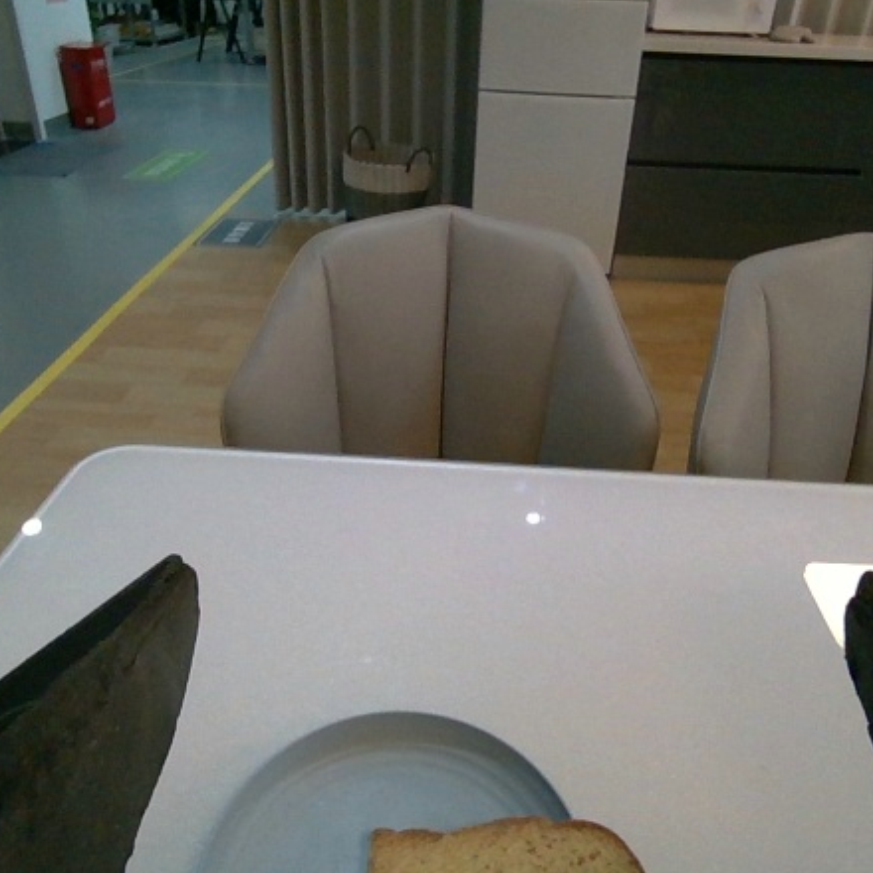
<question>how far ahead of the gripper tips is the bread at (522, 850) along its axis
Report lengths in millimetres. Tell me briefly.</question>
<answer>About 152mm, forward only.</answer>
<question>How does the arm need to move the fingertips, in the gripper frame, to reach the plate at (399, 770)? Report lengths in millimetres. Answer in a sentence.</question>
<answer>The move is 35mm left, 335mm down and 219mm forward.</answer>
<question>Need the left-right offset of the bread at (522, 850) wrt the fingertips. Report lengths in millimetres. Tell me briefly.</question>
<answer>29mm right, more or less.</answer>
